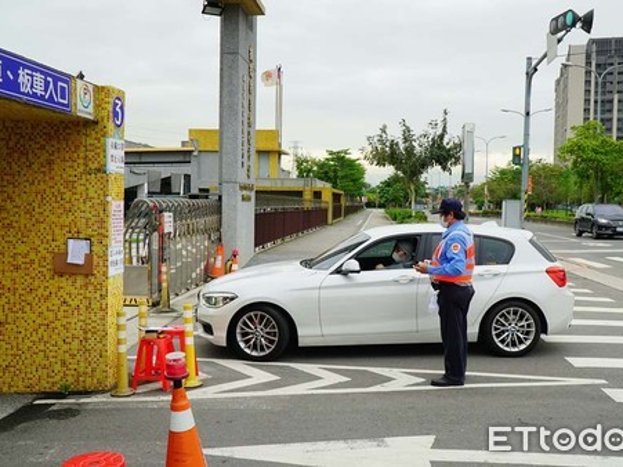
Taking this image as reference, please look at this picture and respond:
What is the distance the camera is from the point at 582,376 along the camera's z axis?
6.72 meters

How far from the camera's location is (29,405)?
5909mm

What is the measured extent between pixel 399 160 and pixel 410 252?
31.8 metres

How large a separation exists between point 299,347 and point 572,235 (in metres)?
30.3

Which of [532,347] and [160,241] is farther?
[160,241]

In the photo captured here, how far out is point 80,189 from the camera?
6.15m

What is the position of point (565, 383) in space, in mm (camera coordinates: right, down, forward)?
(2524, 1489, 6445)

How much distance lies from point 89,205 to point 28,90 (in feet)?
4.54

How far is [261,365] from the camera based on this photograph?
23.7 ft

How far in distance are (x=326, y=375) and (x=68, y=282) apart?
271cm

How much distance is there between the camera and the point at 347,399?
594 centimetres

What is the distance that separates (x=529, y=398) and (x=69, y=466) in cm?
417

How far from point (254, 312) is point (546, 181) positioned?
240 ft

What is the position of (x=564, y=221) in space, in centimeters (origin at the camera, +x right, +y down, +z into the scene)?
(1934, -90, 4964)

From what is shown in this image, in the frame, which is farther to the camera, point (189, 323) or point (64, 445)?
point (189, 323)

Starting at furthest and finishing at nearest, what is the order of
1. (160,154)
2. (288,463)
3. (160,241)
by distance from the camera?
(160,154) > (160,241) > (288,463)

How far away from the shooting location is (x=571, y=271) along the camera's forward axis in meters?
17.3

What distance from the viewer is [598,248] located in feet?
83.8

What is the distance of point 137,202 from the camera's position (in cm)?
1155

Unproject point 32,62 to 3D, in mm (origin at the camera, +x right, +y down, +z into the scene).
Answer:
(-2176, -1331, 5155)

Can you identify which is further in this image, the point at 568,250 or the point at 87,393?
the point at 568,250

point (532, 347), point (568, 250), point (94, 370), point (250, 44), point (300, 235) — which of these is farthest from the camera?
point (300, 235)

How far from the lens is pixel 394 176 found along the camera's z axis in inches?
1736
